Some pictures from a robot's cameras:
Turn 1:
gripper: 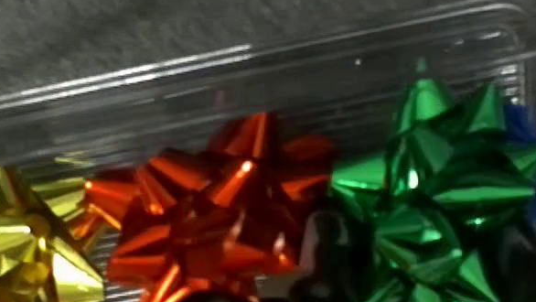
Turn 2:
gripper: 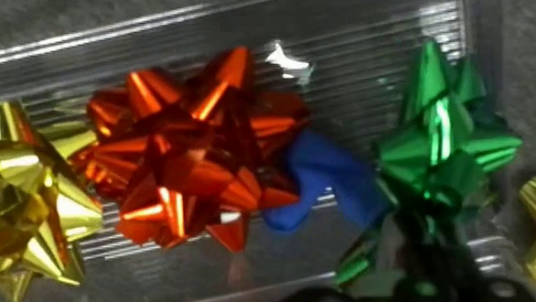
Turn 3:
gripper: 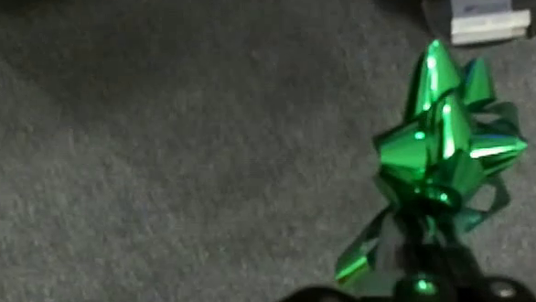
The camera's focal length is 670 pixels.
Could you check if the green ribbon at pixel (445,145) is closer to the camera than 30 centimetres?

yes

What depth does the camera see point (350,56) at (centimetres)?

26.8

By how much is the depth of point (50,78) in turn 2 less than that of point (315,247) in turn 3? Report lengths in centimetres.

7.0

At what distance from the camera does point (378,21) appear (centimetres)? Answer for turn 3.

26.7

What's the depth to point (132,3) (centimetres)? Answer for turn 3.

25.4

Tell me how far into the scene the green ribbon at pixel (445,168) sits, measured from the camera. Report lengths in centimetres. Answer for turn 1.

14.9

